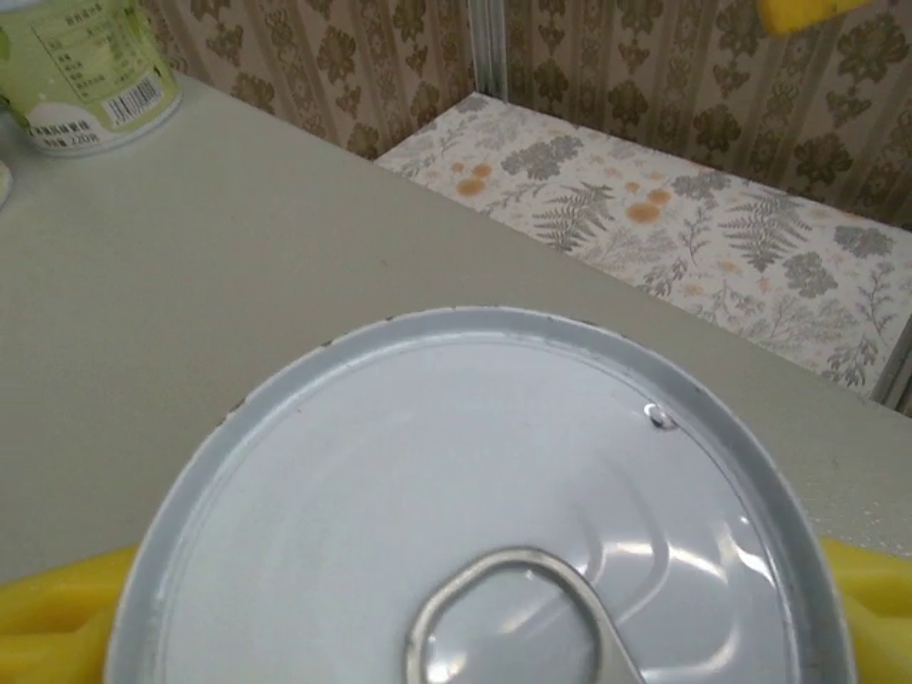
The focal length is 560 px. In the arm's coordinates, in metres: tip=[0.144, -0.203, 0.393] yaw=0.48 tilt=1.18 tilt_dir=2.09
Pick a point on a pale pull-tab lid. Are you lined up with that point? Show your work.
Pale pull-tab lid: at (609, 661)
Going straight down, the gripper lands at: (471, 546)
Gap right in the image ≈ 0.017 m
Gap up in the image ≈ -0.024 m
Image right, in the arm's axes = (cos(yaw), sin(yaw)) = (cos(0.48), sin(0.48)) = (0.887, 0.462)
Image up, in the arm's axes = (-sin(yaw), cos(yaw)) = (-0.462, 0.887)
Move = gap right * image right + gap up * image up = 0.017 * (0.887, 0.462) + (-0.024) * (-0.462, 0.887) = (0.026, -0.013) m
New position = tip + move = (0.144, -0.203) + (0.026, -0.013) = (0.170, -0.216) m
Length of the move = sqrt(0.026^2 + (-0.013)^2) = 0.029 m
Lined up (within 0.02 m)? 0.029 >= 0.02, so no
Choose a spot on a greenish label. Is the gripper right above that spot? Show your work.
Greenish label: at (87, 79)
Going straight down, the gripper lands at: (471, 546)
Gap right in the image ≈ -0.160 m
Gap up in the image ≈ 0.203 m
Image right, in the arm's axes = (cos(yaw), sin(yaw)) = (cos(0.48), sin(0.48)) = (0.887, 0.462)
Image up, in the arm's axes = (-sin(yaw), cos(yaw)) = (-0.462, 0.887)
Move = gap right * image right + gap up * image up = -0.160 * (0.887, 0.462) + 0.203 * (-0.462, 0.887) = (-0.236, 0.106) m
New position = tip + move = (0.144, -0.203) + (-0.236, 0.106) = (-0.092, -0.097) m
Length of the move = sqrt((-0.236)^2 + 0.106^2) = 0.259 m
Lined up (within 0.02 m)? 0.259 >= 0.02, so no
